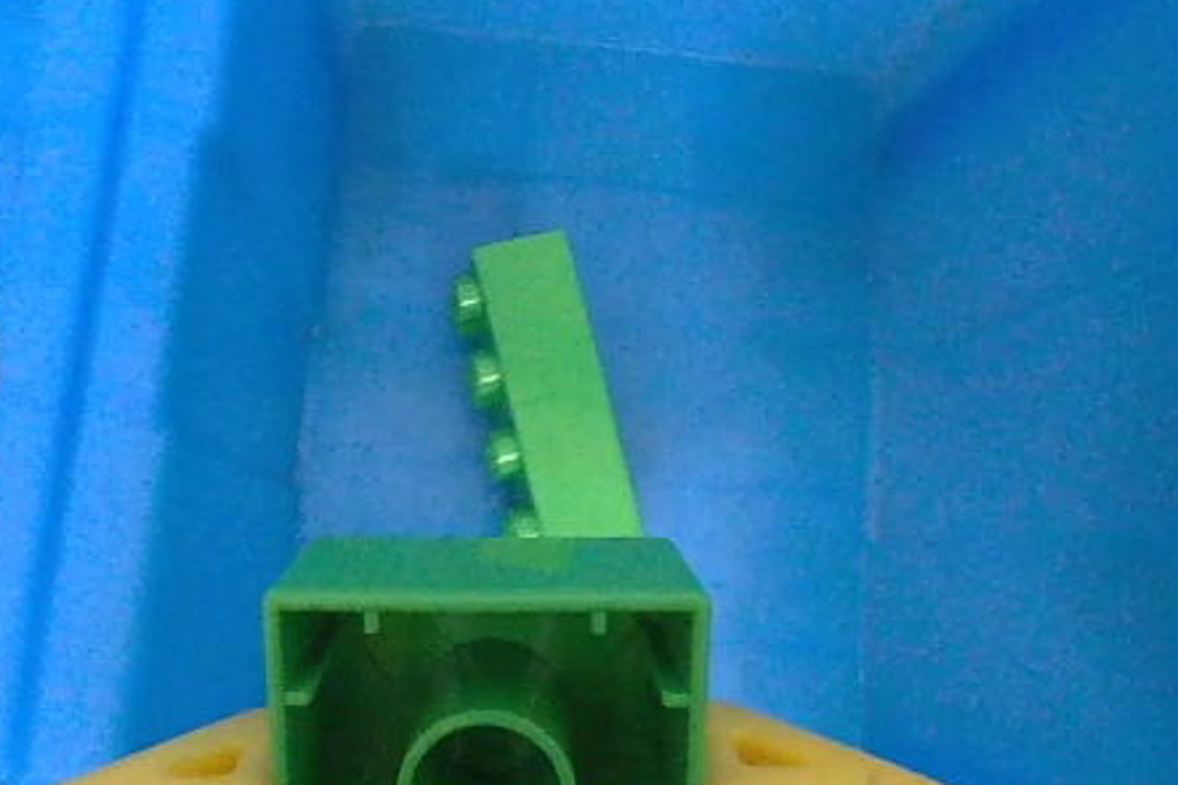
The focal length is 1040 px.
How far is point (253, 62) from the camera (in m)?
0.146
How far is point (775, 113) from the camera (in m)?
0.245
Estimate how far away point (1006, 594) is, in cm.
17.8
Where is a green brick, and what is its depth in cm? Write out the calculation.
Location: (490, 701)
Opposite edges: (277, 771), (703, 771)
Apparent size = 703 − 277 = 426 px
Actual size ≈ 3.0 cm
Depth = focal length × actual size ÷ apparent size = 1040 × 3.0 ÷ 426 = 7.3 cm
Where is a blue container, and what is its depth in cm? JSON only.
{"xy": [113, 67], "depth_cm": 12.7}
